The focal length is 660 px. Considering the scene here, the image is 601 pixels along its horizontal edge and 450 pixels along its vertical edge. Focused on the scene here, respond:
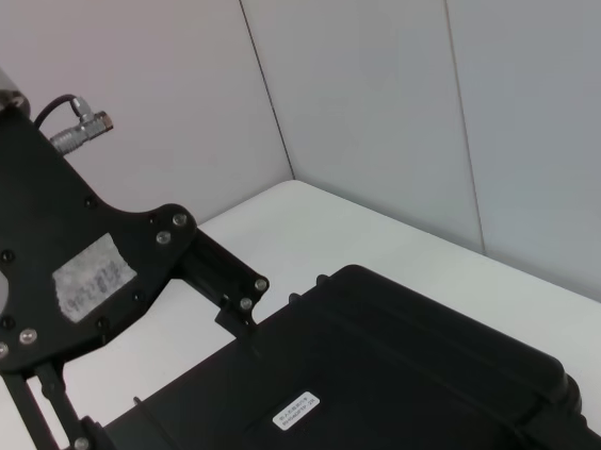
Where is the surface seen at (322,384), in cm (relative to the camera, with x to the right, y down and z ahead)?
(1.3, 9.5, 39.7)

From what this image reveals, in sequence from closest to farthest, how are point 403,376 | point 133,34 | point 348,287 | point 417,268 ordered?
point 403,376 → point 348,287 → point 417,268 → point 133,34

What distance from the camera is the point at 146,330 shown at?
30.56 inches

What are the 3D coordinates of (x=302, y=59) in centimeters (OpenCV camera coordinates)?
(0.2, -22.3, 88.3)

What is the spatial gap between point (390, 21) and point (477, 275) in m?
0.273

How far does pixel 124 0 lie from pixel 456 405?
0.711 m

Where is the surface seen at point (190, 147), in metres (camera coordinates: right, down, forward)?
(-0.168, -0.119, 1.004)

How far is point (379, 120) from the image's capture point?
2.606ft

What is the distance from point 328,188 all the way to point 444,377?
0.653 meters

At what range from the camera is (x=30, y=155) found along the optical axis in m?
0.252

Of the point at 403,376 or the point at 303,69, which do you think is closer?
the point at 403,376

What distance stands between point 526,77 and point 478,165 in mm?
131

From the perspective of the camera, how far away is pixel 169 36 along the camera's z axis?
0.919 meters

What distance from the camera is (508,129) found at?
2.004ft

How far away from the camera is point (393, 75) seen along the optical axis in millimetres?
722

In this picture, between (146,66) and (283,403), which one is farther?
(146,66)

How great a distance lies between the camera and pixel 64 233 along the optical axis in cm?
24.9

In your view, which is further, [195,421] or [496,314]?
[496,314]

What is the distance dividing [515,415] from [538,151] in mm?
313

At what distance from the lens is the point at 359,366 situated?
0.403m

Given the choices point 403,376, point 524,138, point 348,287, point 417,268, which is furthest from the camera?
point 417,268

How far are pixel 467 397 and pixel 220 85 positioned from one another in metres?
0.729

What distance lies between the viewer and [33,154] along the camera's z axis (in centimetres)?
25.2
